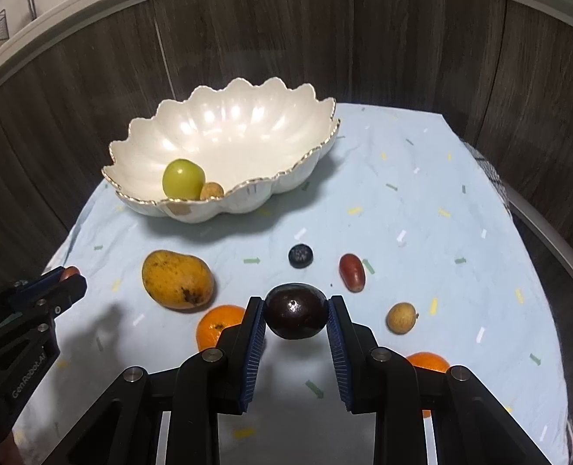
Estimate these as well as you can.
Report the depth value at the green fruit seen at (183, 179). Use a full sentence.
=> The depth at the green fruit seen at (183, 179) is 10.0 inches.
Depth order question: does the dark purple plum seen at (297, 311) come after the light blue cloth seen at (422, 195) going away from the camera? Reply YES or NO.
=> NO
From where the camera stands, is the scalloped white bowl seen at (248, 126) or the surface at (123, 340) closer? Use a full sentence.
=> Comparing the scalloped white bowl seen at (248, 126) and the surface at (123, 340), the smaller distance from the camera belongs to the surface at (123, 340).
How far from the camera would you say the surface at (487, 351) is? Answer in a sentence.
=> The camera's distance to the surface at (487, 351) comes out to 5.9 inches.
